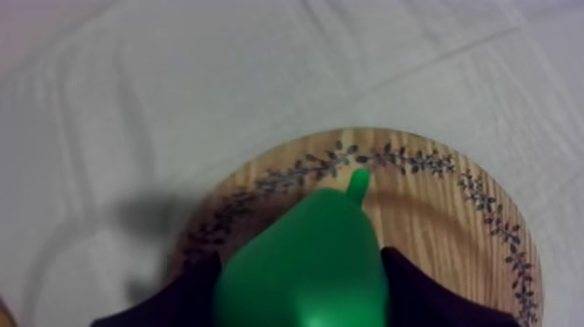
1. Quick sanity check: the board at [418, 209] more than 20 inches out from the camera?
no
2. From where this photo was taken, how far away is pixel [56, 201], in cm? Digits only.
28
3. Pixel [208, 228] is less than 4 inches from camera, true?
no
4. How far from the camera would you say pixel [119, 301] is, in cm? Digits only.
26
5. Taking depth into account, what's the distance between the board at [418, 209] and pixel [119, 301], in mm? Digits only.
268
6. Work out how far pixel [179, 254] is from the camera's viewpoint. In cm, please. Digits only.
25
